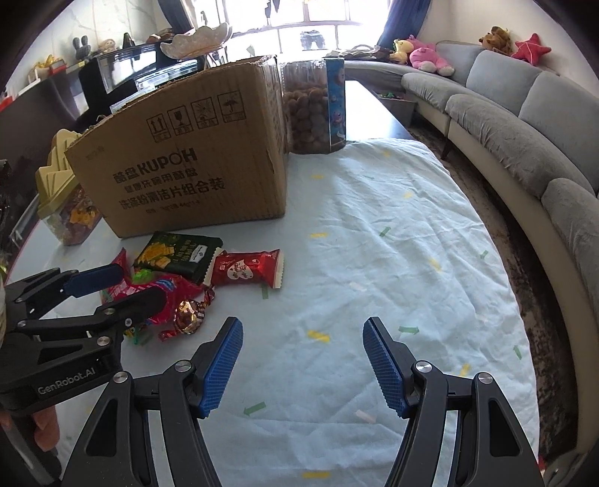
What depth would a depth sensor at the camera report for the surface at x=413, y=188? Tell me briefly. 241 millimetres.
Let me know the depth of the surface at x=151, y=149. Tell me briefly. Somewhere near 147 millimetres.
From the surface at x=268, y=286, how far is the surface at x=381, y=118? Tell me briefly. Straight line: 438 millimetres.
Which one is closer to the lens, the surface at x=381, y=118 or the surface at x=230, y=127, in this image? Answer in a sentence. I'd say the surface at x=230, y=127.
Could you figure out which of the surface at x=307, y=351 and the surface at x=268, y=286 is farther away? Answer in a sentence. The surface at x=268, y=286 is deeper.
